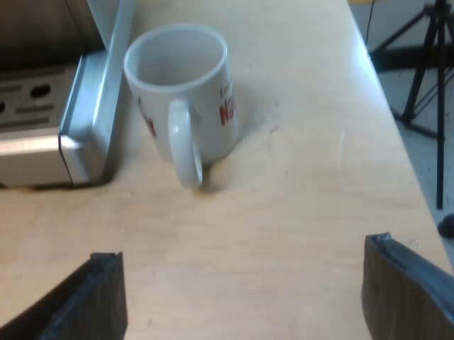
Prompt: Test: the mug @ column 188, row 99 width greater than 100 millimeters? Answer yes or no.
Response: no

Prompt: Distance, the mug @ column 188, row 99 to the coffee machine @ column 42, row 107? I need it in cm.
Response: 13.8 centimeters

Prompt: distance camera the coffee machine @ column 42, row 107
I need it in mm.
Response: 372 millimeters

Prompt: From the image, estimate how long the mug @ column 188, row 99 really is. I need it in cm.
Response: 12.2 centimeters

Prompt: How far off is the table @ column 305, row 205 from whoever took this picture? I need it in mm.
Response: 350 millimeters

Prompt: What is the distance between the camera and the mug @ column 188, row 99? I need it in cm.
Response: 32.1 centimeters

